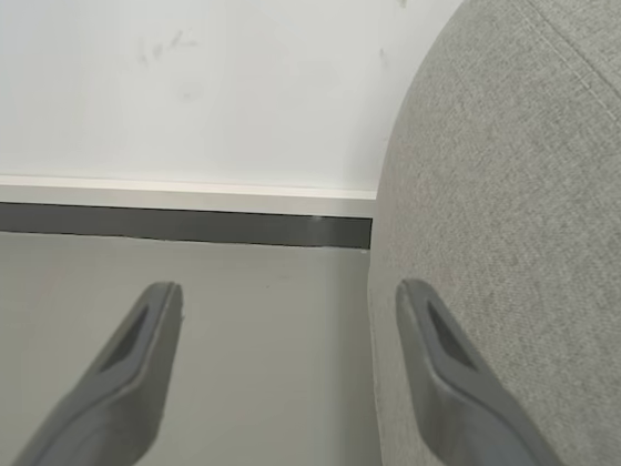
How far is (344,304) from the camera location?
0.505 m

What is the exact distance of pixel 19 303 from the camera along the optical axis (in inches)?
19.71

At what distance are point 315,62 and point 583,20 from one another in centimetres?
28.7

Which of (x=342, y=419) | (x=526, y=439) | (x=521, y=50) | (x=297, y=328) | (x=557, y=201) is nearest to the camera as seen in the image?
(x=526, y=439)

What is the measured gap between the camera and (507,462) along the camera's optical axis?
67 millimetres

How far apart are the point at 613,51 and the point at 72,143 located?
17.87 inches

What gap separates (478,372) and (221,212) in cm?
45.4

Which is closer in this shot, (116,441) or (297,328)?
(116,441)

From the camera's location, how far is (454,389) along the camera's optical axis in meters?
0.080

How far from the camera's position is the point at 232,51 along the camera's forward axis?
1.442ft

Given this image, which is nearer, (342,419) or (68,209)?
(342,419)

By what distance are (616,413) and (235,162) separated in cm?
42.7

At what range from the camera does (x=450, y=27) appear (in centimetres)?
27.5

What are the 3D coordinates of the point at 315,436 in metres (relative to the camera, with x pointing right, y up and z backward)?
(0.004, -0.157, -0.401)

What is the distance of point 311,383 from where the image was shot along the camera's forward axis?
438 millimetres

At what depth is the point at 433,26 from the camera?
1.381 feet

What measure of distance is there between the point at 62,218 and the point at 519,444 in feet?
1.807

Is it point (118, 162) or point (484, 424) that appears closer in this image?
point (484, 424)

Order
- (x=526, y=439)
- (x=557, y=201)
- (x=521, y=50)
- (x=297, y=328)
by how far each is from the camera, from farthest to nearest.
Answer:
(x=297, y=328) > (x=521, y=50) > (x=557, y=201) > (x=526, y=439)

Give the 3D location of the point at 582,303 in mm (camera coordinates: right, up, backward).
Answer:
(64, -17, -124)

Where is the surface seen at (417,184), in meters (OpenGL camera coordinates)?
(0.049, 0.022, -0.249)

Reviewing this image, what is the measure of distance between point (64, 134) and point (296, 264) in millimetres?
245

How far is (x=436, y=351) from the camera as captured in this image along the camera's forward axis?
0.289 feet
